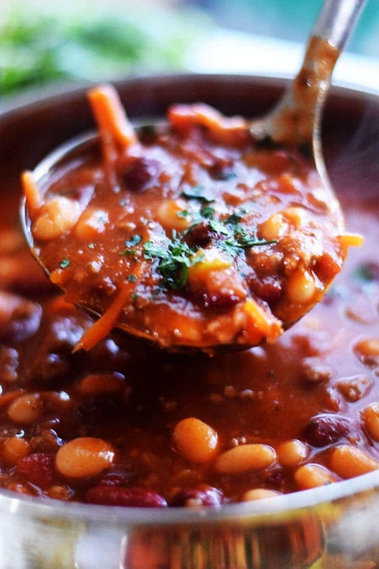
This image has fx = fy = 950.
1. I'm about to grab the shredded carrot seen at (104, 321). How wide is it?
approx. 4 mm
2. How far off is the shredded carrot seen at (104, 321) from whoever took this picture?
approx. 210 mm
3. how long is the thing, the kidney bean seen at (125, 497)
approx. 17 mm
